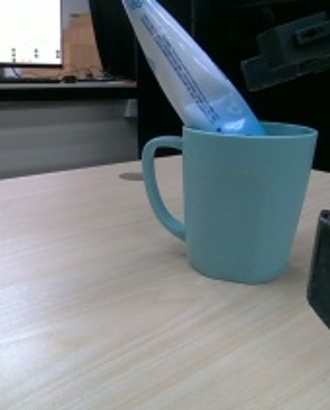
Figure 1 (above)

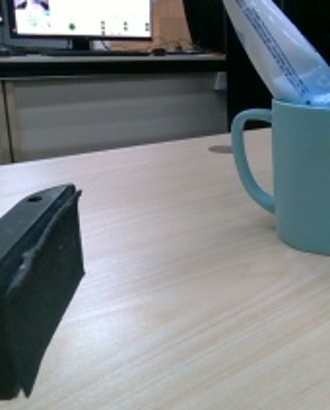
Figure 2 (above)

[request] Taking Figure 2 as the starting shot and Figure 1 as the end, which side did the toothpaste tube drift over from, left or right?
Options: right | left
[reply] right
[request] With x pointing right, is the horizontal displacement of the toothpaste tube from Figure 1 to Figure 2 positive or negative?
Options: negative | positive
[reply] positive
